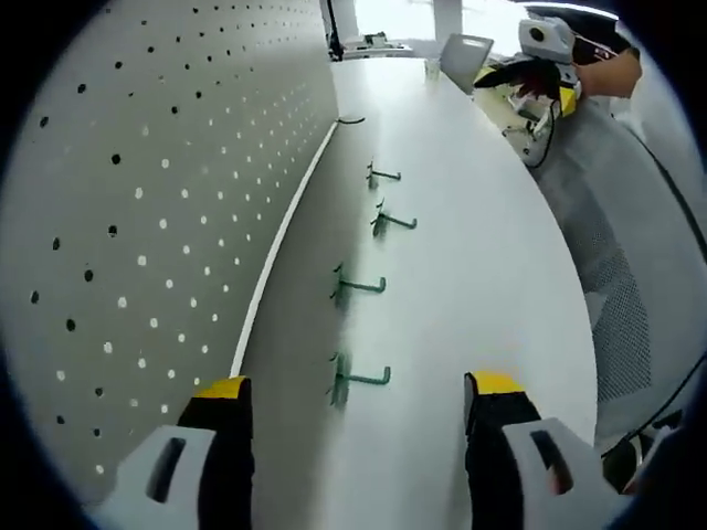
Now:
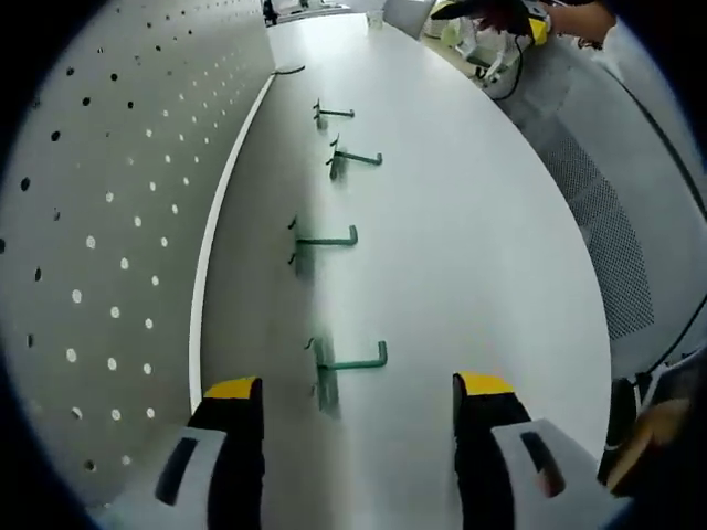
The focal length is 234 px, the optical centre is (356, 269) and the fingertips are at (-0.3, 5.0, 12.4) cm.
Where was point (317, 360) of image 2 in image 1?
[337, 370]
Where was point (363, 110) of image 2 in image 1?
[410, 173]
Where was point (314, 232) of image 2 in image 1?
[353, 277]
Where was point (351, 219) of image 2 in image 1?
[384, 271]
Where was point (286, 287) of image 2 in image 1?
[325, 314]
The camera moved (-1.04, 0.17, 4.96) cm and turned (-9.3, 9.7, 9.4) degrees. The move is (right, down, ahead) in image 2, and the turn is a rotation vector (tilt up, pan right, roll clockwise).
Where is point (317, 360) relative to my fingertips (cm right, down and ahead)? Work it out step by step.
In image 1: (337, 370)
Lens distortion: too large to triangulate
Depth ≈ 13.1 cm
Right of the camera ≈ -2.3 cm
Down from the camera ≈ 5.4 cm
Offset = (right, down, depth) - fingertips = (-2.3, 5.4, 13.1) - (-0.3, 5.0, 12.4) = (-2.0, 0.4, 0.7) cm
Between the fingers? maybe
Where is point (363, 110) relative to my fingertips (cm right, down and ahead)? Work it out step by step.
In image 1: (410, 173)
Lens distortion: too large to triangulate
Depth ≈ 22.3 cm
Right of the camera ≈ 0.9 cm
Down from the camera ≈ -18.2 cm
Offset = (right, down, depth) - fingertips = (0.9, -18.2, 22.3) - (-0.3, 5.0, 12.4) = (1.2, -23.2, 9.9) cm
Between the fingers? no
